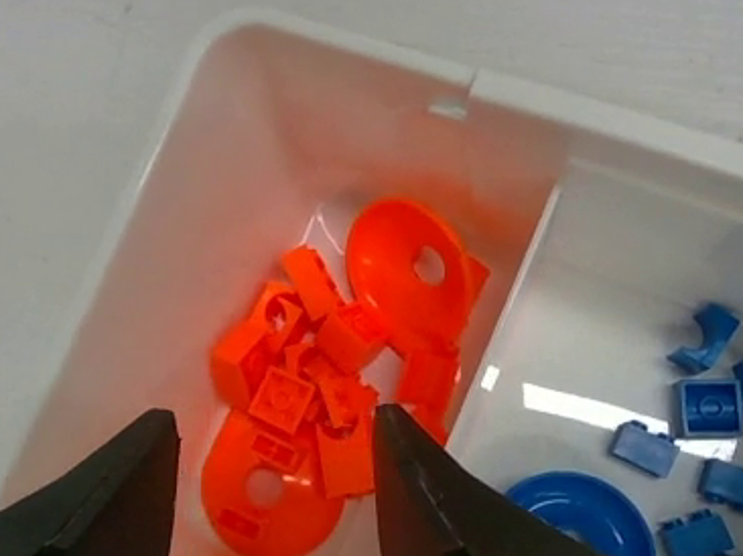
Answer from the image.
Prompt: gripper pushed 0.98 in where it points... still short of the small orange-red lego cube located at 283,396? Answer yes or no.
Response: yes

